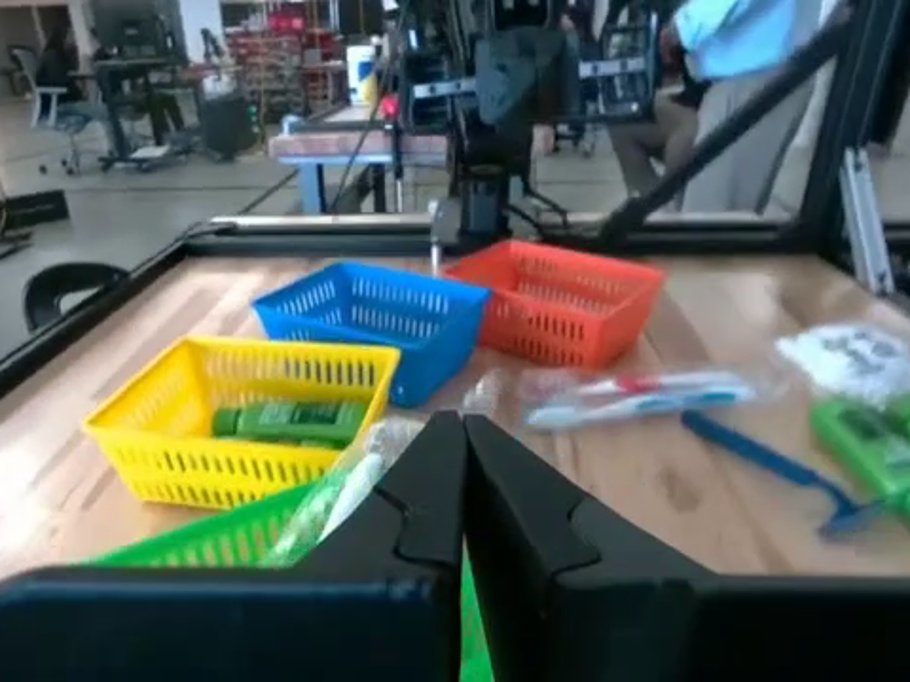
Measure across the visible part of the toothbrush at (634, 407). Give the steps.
Actual span ≈ 15.8 cm
Edge pixels: (525, 420), (755, 393)
Apparent span = √((755 - 525)² + (420 - 393)²) = 232 px
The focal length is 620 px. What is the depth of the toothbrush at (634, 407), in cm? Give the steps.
Depth = focal length × actual span / apparent span = 620 × 15.8 / 232 = 42.2 cm
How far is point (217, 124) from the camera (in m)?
4.225
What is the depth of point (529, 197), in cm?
72.1
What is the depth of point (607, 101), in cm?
45.4
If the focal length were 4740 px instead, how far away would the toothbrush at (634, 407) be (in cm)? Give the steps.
Depth = focal length × actual span / apparent span = 4740 × 15.8 / 232 = 322.8 cm
